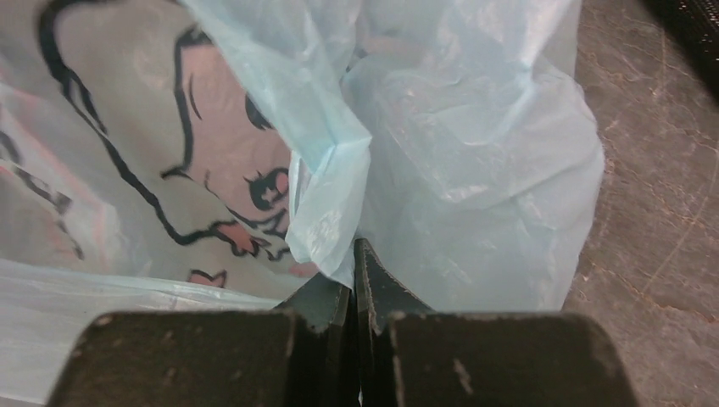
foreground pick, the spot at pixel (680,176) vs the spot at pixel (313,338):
the spot at pixel (313,338)
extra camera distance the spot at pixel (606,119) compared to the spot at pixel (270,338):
8.9 inches
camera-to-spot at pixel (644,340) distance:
9.3 inches
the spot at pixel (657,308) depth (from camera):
9.4 inches
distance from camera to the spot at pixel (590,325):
1.3 inches
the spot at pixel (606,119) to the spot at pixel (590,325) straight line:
11.2 inches
